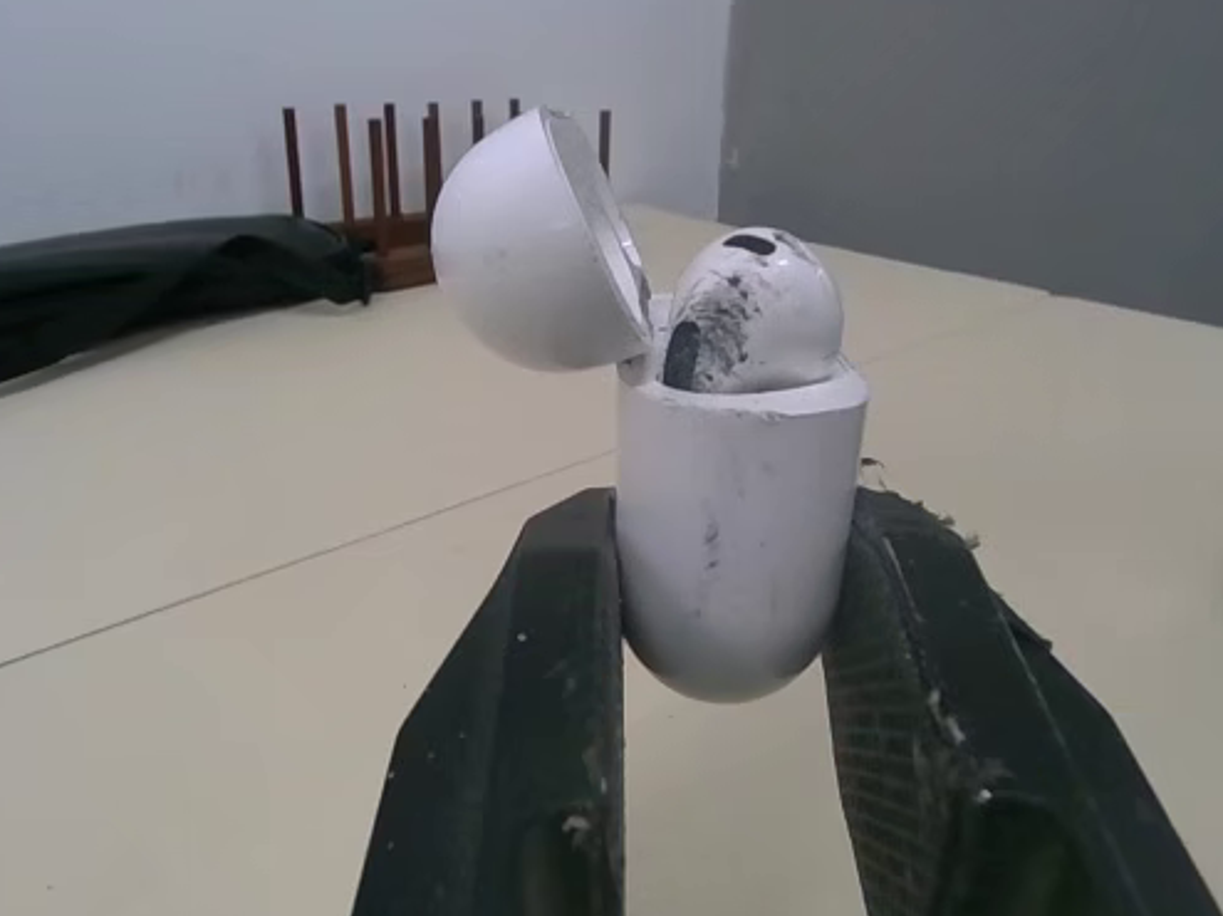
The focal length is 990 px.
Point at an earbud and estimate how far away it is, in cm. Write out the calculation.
Location: (758, 315)
Edges: (672, 310), (840, 310)
Span in the image = 840 - 672 = 168 px
Real span ~ 1.3 cm
Distance from the camera = focal length * real span / span in the image = 990 * 1.3 / 168 = 7.7 cm
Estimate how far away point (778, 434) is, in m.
0.07
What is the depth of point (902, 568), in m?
0.07
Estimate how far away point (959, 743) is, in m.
0.06
